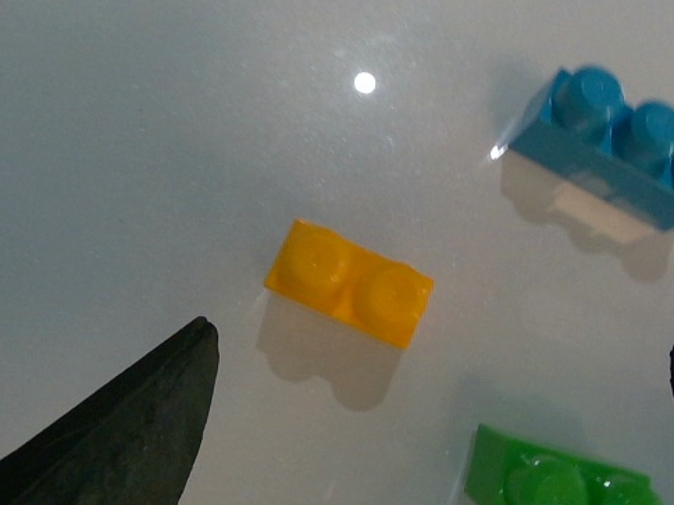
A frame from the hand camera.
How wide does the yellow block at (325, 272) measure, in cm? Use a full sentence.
The true width of the yellow block at (325, 272) is 2.9 cm.

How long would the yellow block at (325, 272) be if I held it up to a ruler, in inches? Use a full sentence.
Based on the photo, the length of the yellow block at (325, 272) is estimated at 2.2 in.

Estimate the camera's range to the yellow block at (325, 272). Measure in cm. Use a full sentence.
The distance from the camera to the yellow block at (325, 272) is 20.0 cm.

